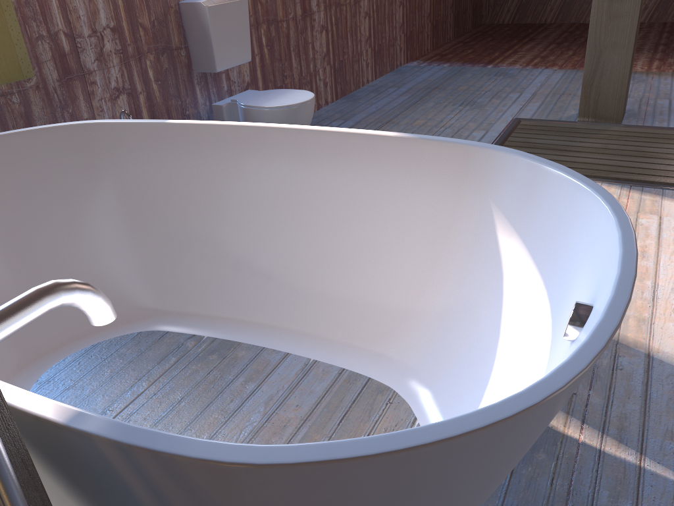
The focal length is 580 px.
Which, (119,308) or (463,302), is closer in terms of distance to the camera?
(463,302)

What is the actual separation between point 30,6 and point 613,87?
10.3 feet

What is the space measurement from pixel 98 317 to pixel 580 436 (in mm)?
1210

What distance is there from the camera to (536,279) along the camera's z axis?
1.32m

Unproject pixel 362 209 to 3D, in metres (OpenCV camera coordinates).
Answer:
(0.08, -0.13, 1.69)

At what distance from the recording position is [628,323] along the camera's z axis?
1.85 meters

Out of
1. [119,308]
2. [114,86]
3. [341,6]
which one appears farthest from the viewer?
[341,6]

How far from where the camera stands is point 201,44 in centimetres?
309

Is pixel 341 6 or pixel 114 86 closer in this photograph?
pixel 114 86

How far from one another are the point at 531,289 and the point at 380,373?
0.56 metres

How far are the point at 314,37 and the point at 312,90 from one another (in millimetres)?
367

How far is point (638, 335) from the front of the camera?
1796 mm

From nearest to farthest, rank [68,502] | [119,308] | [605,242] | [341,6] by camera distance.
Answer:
1. [68,502]
2. [605,242]
3. [119,308]
4. [341,6]

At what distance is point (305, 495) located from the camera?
665mm

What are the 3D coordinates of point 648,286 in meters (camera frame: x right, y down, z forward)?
(1.08, 0.12, 2.03)

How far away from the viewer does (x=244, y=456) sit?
0.63 meters

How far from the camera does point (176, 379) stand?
176 cm

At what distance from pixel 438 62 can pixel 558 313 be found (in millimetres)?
5009

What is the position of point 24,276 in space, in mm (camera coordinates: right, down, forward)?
(-1035, 77, 1930)

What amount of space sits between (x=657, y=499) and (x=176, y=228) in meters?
1.56

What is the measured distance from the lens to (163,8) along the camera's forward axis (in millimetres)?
2942

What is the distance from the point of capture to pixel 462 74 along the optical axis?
5.19 metres
